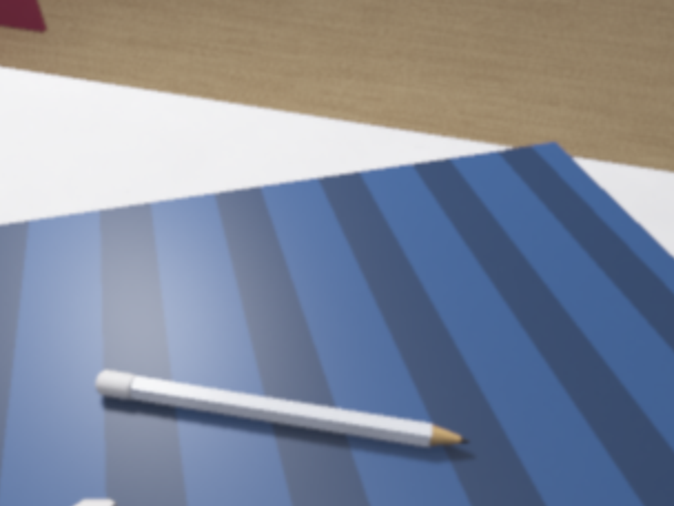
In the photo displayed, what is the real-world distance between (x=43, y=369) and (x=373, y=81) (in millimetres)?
1776

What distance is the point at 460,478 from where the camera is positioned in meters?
0.158

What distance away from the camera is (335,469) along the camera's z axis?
0.519 feet

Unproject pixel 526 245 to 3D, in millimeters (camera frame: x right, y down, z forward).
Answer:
(82, -3, 232)

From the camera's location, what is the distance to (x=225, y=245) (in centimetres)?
22.3

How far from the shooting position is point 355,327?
0.196 metres

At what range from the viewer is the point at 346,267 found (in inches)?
8.55

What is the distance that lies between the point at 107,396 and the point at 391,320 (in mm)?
99

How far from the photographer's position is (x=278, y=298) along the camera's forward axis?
0.204 metres

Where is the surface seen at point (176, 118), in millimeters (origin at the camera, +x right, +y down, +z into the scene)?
(-86, -71, 291)

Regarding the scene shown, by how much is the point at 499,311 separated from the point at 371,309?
4.9 centimetres

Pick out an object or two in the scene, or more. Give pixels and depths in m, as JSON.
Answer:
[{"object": "pencil", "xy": [273, 409], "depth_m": 0.163}]

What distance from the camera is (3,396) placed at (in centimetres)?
17.0

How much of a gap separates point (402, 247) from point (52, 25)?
2232mm

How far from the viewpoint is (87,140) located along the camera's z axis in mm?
273
